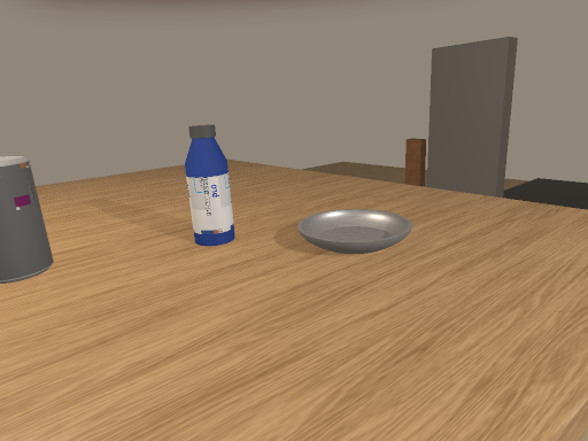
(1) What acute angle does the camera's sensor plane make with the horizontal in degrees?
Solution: 74
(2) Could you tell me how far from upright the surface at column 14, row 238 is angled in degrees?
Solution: 0
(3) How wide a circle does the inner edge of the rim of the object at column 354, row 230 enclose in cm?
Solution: 12.2
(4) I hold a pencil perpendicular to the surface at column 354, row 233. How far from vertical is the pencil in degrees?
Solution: 0
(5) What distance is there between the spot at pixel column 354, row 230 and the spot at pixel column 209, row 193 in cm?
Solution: 18.1
